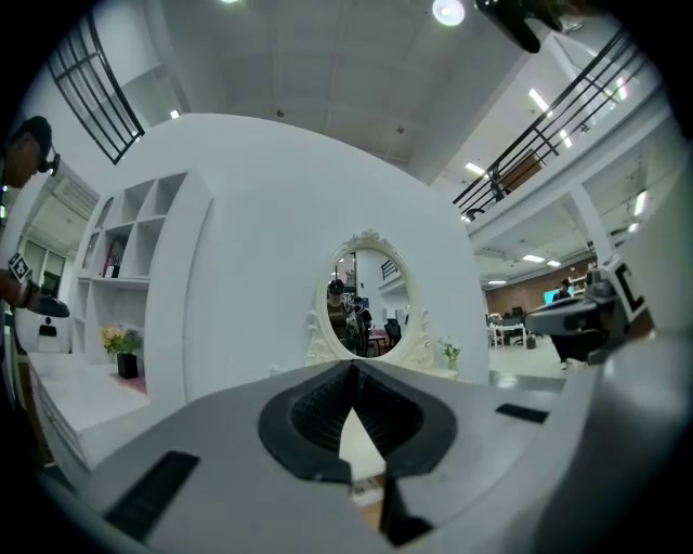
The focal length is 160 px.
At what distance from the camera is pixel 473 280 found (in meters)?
1.018

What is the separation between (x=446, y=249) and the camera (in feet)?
3.375

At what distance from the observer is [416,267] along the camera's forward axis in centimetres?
92.4

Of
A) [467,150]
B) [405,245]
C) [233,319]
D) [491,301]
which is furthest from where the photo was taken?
[491,301]

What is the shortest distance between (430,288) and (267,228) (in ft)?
3.247

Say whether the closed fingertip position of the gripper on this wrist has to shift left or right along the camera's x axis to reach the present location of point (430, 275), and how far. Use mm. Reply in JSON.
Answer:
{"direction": "right", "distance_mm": 487}

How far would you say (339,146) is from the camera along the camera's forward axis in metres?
1.126

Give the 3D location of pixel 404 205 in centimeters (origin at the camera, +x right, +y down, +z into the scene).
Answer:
(38.8, -51.5, 105.6)

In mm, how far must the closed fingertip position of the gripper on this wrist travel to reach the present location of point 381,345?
750

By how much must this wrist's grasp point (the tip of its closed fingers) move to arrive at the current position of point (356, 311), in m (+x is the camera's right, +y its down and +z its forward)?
(0.030, 0.112, 0.691)

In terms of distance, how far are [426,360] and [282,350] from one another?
0.722 m

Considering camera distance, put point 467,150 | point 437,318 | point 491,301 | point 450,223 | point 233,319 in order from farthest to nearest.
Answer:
1. point 491,301
2. point 467,150
3. point 450,223
4. point 437,318
5. point 233,319

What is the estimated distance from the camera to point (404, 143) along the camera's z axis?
3886 millimetres

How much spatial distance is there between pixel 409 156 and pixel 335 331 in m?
5.887

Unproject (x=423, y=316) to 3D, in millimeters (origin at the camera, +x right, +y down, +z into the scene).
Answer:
(402, 208, 821)

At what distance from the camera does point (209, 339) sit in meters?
0.625

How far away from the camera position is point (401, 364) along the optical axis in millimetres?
739

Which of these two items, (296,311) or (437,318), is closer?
(296,311)

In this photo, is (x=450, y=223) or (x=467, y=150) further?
(x=467, y=150)

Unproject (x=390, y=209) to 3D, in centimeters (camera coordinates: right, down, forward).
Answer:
(27.2, -45.6, 101.2)

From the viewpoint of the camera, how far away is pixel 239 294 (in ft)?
2.334

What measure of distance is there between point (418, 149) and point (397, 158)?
0.739 metres

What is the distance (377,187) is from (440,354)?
1129 mm

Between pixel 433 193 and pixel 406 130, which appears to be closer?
pixel 433 193

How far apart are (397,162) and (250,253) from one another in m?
5.756

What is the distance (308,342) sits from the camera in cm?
71.3

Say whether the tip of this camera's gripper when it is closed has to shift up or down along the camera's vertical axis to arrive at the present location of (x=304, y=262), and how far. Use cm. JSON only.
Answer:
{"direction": "up", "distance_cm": 13.4}
